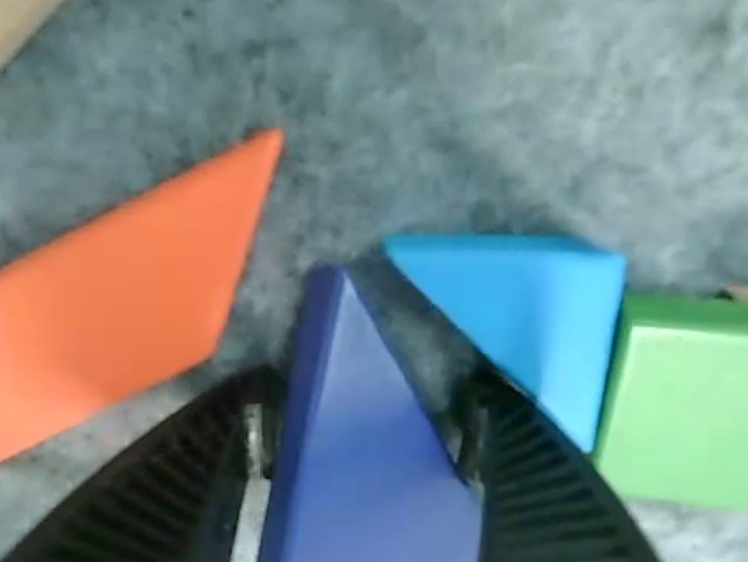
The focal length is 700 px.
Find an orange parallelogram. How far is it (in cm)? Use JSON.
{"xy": [116, 307], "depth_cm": 10.1}
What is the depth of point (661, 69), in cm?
9.9
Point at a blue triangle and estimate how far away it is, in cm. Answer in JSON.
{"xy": [534, 299], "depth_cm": 10.1}
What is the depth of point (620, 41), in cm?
9.8
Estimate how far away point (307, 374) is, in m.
0.106
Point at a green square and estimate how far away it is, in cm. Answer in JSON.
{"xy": [704, 417], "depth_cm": 10.5}
